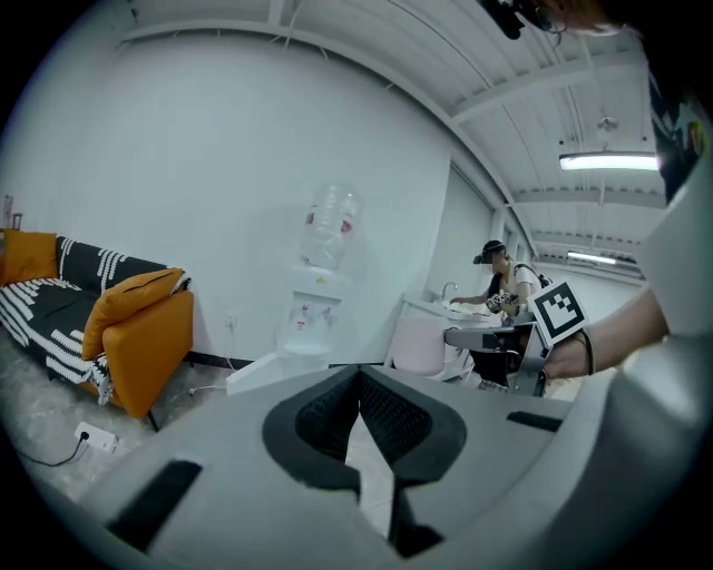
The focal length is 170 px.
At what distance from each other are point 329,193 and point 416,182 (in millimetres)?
986

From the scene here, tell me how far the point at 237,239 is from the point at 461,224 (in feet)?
7.784

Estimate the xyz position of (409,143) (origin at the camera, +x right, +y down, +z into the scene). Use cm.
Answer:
(48.5, -131.4, 123.8)

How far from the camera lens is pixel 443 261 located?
1.827m

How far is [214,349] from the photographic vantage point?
0.923 meters

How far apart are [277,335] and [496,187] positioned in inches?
136.29

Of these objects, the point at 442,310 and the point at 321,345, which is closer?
the point at 321,345

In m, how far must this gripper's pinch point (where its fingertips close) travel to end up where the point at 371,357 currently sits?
1.513

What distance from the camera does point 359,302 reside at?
4.314 feet

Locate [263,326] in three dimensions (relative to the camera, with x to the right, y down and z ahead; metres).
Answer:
(-0.637, 0.285, 1.046)

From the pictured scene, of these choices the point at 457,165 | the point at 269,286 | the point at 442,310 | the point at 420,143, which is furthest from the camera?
the point at 457,165

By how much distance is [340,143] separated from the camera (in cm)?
101.6

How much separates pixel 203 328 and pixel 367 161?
1684mm

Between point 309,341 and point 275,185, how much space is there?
97.0 cm

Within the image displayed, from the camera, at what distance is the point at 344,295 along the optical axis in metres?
0.840

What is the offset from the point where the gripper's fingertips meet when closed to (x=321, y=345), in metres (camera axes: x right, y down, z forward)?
(-0.197, 0.273, 0.752)

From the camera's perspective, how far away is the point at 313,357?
0.812 m

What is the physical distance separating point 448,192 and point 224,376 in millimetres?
2773

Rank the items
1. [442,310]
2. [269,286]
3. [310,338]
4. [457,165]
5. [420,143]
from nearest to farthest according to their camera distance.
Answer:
[310,338] < [269,286] < [442,310] < [420,143] < [457,165]

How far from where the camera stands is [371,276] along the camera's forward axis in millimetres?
1317

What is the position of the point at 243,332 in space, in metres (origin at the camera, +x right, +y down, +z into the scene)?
(-0.769, 0.322, 0.995)

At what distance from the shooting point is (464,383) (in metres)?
1.476

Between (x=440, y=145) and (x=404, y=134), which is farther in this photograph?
(x=440, y=145)

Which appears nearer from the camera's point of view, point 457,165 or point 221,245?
point 221,245

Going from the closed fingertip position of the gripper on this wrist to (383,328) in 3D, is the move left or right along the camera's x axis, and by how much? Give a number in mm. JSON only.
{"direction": "right", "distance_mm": 235}

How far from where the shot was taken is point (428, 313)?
1.266 m

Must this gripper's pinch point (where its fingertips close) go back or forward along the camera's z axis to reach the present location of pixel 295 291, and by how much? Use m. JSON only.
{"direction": "forward", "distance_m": 0.627}
